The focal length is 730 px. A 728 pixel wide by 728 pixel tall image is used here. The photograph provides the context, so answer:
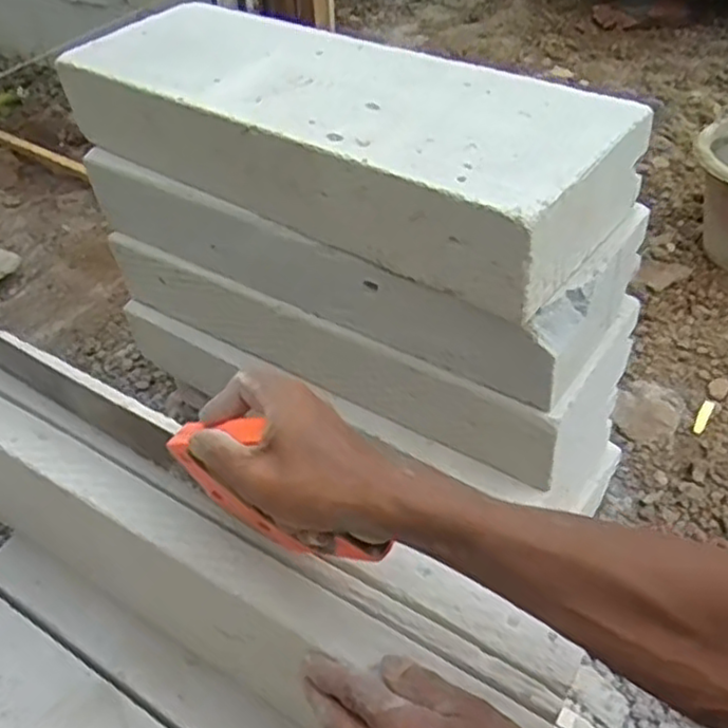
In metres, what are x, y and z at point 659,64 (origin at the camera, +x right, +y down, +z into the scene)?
(0.784, -0.792, 1.906)

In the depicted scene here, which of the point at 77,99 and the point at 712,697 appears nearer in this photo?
the point at 712,697

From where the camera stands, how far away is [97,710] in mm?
669

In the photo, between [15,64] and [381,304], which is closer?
[381,304]

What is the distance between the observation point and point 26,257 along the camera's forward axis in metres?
1.412

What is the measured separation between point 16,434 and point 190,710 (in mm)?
291

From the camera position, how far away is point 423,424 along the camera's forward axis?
745mm

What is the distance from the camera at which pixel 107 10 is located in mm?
1756

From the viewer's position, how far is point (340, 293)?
71.2 centimetres

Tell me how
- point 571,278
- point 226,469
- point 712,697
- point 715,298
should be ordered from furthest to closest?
point 715,298 → point 571,278 → point 226,469 → point 712,697

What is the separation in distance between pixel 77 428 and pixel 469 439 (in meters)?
0.362

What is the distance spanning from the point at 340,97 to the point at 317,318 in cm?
22.0

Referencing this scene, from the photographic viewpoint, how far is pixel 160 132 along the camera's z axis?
0.749m

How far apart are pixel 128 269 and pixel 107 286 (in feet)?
1.303

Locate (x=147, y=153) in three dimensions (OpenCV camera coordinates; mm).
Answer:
(-234, -227, 785)

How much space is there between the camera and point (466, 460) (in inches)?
28.75

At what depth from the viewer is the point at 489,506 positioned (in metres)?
0.399

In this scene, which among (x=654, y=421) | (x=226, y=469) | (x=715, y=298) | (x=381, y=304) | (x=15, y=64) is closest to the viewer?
(x=226, y=469)

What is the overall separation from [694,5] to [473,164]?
199.0 cm

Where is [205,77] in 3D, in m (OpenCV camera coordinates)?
(-0.160, -0.290, 0.735)

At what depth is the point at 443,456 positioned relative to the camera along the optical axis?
0.742 metres

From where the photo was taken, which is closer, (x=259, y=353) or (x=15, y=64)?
(x=259, y=353)

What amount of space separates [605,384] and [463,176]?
1.088 feet
